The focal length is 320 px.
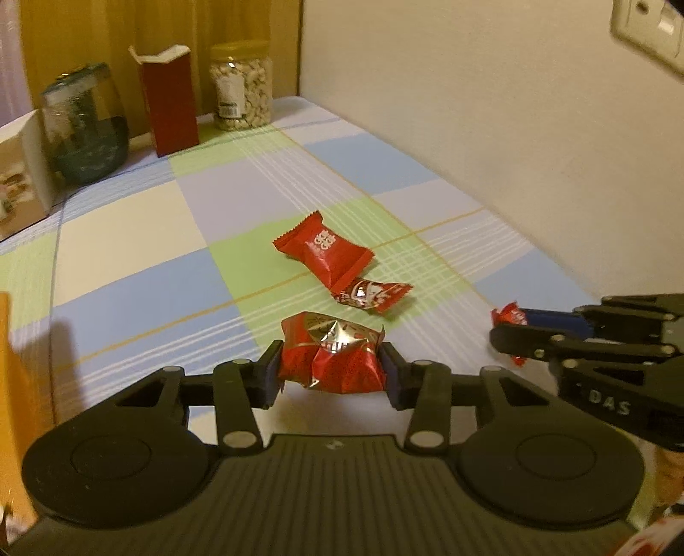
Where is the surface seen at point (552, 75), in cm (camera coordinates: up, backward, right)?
(18.4, -20.5, 20.9)

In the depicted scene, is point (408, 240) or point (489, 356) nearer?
point (489, 356)

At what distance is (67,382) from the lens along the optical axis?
166mm

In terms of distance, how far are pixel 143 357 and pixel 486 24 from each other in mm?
437

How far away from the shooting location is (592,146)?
20.4 centimetres

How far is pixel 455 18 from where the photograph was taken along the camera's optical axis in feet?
0.843

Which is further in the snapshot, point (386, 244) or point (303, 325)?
point (386, 244)

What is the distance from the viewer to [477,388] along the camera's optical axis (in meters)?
0.088

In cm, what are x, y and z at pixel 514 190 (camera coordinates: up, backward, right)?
(8.8, -30.4, 20.1)

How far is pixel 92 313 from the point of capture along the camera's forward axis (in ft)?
0.690

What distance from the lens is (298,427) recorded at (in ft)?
0.560

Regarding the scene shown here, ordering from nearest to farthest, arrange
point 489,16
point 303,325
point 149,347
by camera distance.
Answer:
point 303,325
point 149,347
point 489,16

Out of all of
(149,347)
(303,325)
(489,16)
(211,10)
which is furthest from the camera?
(211,10)

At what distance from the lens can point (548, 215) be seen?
0.278 meters

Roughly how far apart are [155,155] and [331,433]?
428 millimetres

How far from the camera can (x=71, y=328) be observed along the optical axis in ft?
0.649

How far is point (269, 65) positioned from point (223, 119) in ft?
0.362

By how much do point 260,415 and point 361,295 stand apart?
0.339ft

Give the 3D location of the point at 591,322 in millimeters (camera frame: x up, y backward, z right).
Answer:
(-31, -142, 153)

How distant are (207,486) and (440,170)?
413 mm

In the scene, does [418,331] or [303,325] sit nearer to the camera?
[303,325]

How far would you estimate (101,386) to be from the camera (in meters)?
0.170

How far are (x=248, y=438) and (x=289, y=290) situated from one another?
183mm
